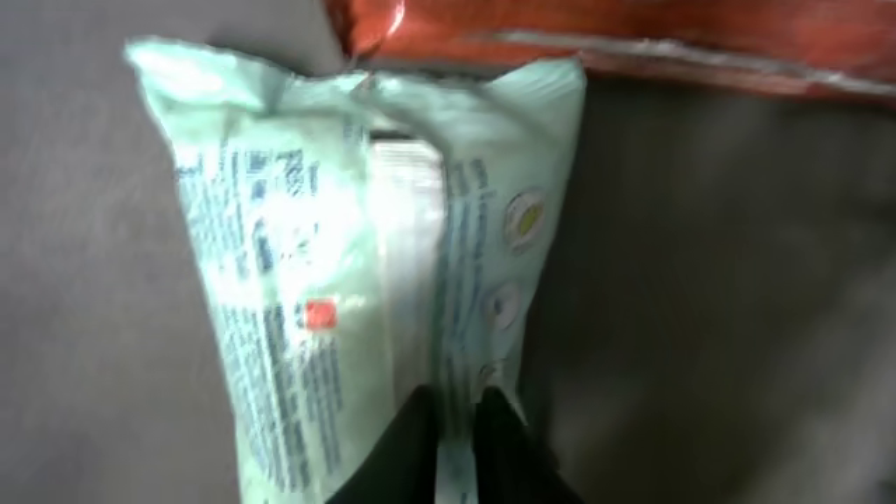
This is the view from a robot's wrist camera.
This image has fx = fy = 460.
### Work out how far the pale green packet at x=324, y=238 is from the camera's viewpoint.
74 millimetres

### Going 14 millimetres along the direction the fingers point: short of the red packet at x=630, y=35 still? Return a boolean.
true

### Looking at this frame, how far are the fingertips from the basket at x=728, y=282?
99 millimetres

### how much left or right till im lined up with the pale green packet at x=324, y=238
20 millimetres left

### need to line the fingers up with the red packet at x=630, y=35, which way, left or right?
right

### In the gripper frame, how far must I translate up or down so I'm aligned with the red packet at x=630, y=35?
72 millimetres up

